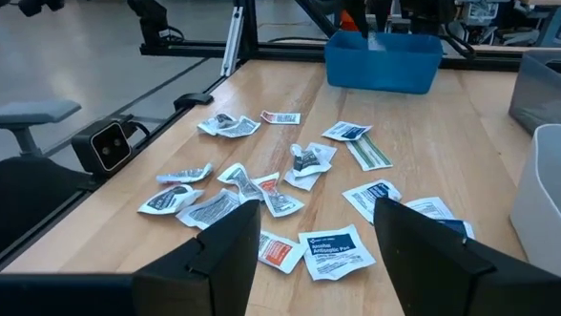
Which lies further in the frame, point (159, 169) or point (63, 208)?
point (159, 169)

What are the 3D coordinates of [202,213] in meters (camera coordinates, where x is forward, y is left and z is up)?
(0.285, 0.070, -0.050)

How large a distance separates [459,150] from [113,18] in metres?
5.609

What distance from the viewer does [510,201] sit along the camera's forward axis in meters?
0.282

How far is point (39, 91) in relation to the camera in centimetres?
261.1

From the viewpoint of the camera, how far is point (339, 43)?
1.918 ft

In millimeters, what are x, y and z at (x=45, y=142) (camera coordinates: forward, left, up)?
(1930, 1445, 94)

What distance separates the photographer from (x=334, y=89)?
52.6cm

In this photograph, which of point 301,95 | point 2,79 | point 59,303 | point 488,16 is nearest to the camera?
point 59,303

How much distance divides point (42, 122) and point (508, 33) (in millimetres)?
3814

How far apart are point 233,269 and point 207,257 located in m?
0.011

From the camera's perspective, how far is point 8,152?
1.674 m

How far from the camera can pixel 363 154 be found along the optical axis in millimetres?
361

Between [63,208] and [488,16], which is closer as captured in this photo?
[63,208]

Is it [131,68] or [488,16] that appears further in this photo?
[131,68]

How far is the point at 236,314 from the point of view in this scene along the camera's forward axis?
0.078 metres

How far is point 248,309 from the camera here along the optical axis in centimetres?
21.1

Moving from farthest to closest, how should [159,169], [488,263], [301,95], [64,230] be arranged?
[301,95], [159,169], [64,230], [488,263]

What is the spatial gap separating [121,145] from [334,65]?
0.341 metres

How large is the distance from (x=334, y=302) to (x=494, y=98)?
1.426 feet

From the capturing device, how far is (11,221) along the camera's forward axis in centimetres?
55.4

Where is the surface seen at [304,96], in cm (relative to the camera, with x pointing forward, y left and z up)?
(50.5, -4.0, 9.9)

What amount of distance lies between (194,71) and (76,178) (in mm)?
2465
